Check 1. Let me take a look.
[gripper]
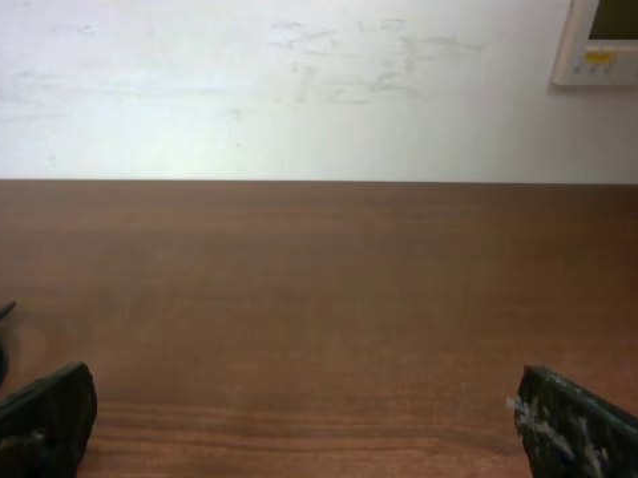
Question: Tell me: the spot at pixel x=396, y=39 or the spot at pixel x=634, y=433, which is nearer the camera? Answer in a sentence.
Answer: The nearer one is the spot at pixel x=634, y=433.

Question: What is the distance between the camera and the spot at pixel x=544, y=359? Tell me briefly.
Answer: Somewhere near 335 millimetres.

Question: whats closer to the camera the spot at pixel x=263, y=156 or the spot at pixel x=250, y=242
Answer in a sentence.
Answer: The spot at pixel x=250, y=242 is closer to the camera.

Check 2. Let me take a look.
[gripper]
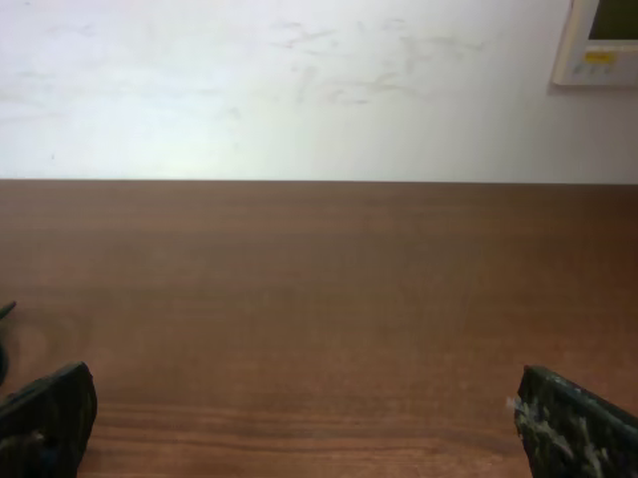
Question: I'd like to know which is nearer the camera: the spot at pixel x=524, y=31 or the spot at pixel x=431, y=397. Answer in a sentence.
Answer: It's the spot at pixel x=431, y=397.

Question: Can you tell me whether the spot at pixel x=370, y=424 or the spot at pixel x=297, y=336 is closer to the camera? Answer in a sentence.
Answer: The spot at pixel x=370, y=424 is closer to the camera.

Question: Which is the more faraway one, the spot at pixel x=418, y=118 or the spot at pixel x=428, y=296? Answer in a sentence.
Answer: The spot at pixel x=418, y=118, it's more distant.

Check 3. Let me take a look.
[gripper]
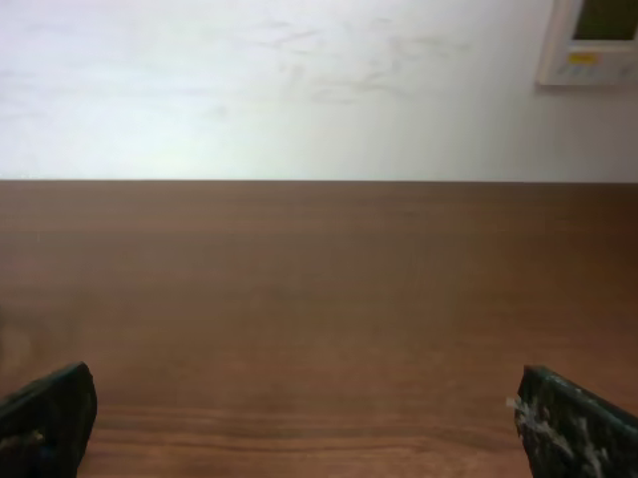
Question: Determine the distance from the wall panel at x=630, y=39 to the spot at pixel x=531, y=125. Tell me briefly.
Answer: Just about 145 millimetres.

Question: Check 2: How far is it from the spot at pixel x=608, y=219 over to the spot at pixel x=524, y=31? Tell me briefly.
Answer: Close to 256 millimetres.

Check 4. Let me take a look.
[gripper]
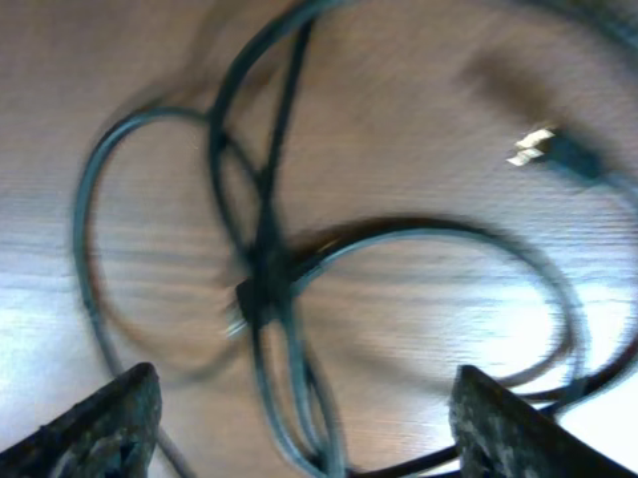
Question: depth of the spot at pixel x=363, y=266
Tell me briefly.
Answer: Looks like 186 millimetres.

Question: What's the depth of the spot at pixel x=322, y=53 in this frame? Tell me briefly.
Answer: Roughly 157 millimetres from the viewpoint.

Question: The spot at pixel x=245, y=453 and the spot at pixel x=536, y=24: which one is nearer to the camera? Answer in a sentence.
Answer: The spot at pixel x=536, y=24 is closest.

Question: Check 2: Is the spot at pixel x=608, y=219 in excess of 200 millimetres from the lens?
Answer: yes

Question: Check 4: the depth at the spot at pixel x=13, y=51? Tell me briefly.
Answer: 171 millimetres from the camera.

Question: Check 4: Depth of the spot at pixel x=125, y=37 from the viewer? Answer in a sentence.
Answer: I'd estimate 163 millimetres.

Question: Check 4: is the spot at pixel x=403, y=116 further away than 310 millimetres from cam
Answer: no

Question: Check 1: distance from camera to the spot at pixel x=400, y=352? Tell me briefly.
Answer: About 338 millimetres.

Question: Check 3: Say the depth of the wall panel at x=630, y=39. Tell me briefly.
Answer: 542 millimetres, roughly.

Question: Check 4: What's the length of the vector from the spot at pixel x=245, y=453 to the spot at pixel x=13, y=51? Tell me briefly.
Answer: Straight line: 222 millimetres.

